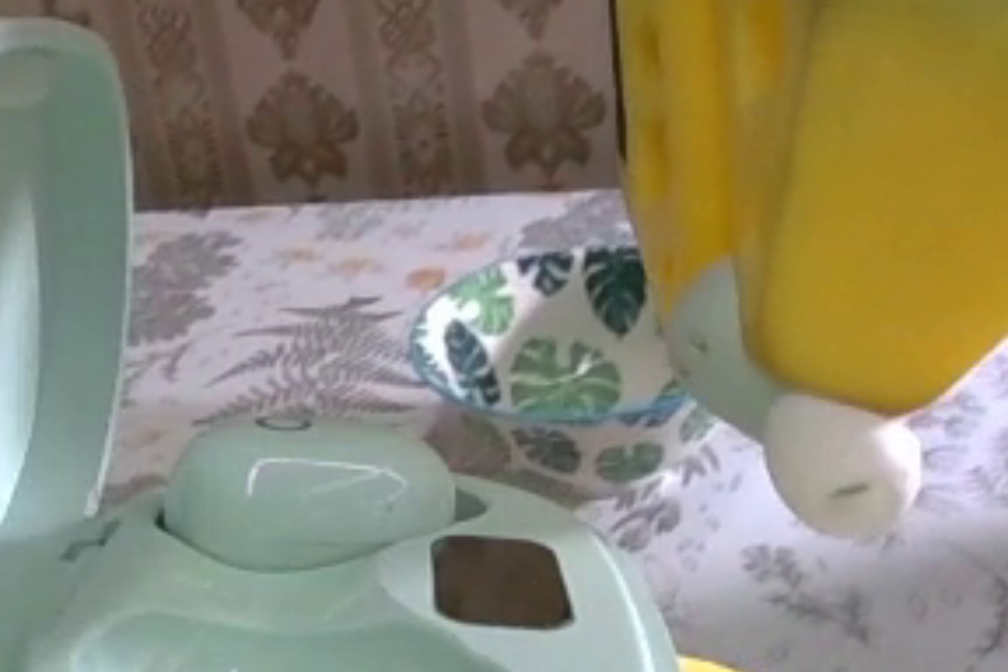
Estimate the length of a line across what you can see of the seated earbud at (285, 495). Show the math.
Real size ≈ 2.0 cm
Endpoints: (165, 500), (452, 490)
Size in the image = √((452 − 165)² + (500 − 490)²) = 287 px
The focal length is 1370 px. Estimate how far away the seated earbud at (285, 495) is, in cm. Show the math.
Distance = focal length × real size ÷ size in the image = 1370 × 2.0 ÷ 287 = 9.5 cm
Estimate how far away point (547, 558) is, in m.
0.089
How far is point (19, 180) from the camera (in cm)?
10.0
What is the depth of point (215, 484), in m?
0.091
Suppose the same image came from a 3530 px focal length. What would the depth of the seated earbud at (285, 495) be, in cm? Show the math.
Distance = focal length × real size ÷ size in the image = 3530 × 2.0 ÷ 287 = 24.6 cm
